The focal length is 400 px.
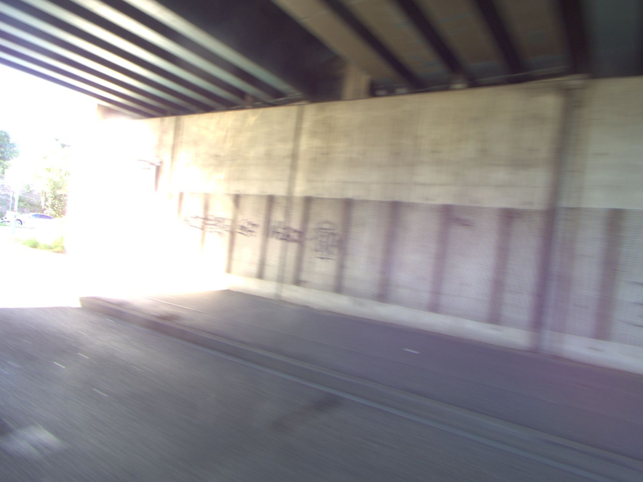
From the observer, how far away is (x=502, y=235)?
284 inches

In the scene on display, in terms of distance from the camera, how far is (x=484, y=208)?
24.3ft

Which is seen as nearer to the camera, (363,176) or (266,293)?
(363,176)

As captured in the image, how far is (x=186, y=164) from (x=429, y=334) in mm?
7953

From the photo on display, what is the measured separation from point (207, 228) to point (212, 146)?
2.17m

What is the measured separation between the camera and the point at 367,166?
8.59m

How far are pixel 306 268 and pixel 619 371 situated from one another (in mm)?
5878

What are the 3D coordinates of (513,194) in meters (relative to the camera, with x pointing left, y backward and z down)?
(-3.39, -7.19, -0.79)

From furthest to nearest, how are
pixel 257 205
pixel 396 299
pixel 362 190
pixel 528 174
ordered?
pixel 257 205, pixel 362 190, pixel 396 299, pixel 528 174

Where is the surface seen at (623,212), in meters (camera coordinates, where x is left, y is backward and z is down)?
(-4.72, -6.41, -0.42)

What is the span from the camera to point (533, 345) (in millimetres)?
6886

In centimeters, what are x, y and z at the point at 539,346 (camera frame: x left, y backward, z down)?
(-370, -684, 174)

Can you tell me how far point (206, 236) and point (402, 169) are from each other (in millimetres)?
5540

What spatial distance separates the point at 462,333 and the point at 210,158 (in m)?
7.62

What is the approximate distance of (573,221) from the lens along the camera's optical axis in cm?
674

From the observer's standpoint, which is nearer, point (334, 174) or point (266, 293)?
point (334, 174)

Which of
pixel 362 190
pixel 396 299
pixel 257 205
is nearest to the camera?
pixel 396 299

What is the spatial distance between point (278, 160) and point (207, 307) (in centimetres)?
391

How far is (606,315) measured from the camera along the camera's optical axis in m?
6.42

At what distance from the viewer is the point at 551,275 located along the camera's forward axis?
670 centimetres

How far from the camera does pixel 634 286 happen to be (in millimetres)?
6318

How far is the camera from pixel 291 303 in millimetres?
9205

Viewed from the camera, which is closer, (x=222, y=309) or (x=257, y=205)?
(x=222, y=309)
